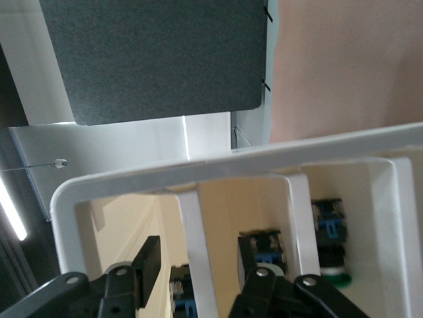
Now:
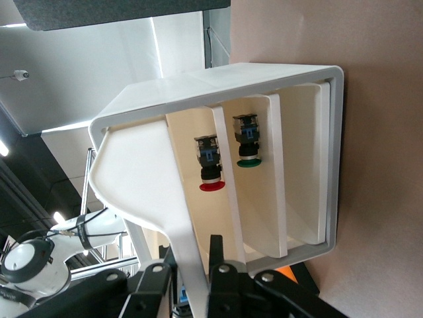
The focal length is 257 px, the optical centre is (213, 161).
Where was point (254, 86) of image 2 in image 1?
[368, 139]
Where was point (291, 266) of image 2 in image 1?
out of view
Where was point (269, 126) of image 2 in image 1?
[382, 216]
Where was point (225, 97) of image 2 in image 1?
[315, 155]
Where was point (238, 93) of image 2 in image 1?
[340, 151]
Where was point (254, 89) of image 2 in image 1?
[367, 144]
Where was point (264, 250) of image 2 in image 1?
out of view
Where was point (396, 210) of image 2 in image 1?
out of view
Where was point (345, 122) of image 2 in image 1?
out of view
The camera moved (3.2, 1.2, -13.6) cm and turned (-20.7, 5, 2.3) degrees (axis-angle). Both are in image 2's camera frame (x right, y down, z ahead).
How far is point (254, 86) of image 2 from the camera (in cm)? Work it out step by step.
Same point in image 1: (368, 139)
Lens distortion: small
With the camera's turn undone = (368, 139) rotated by (20.7, -5, -2.3) degrees = (350, 35)
Shift in x = 350 − 254 = 96 px
Pixels from centre = 350 − 213 = 137 px
Depth = (focal length × move right − pixels from centre × move ahead) ÷ shift = (257 × 3.2 − 137 × (-13.6)) ÷ 96 = (822.4 − (-1863.2)) ÷ 96 = 2685.6 ÷ 96 = 28.0 cm
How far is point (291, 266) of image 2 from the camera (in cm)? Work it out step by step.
Same point in image 1: out of view, so can't triangulate
Depth by eye ≈ 53.6 cm
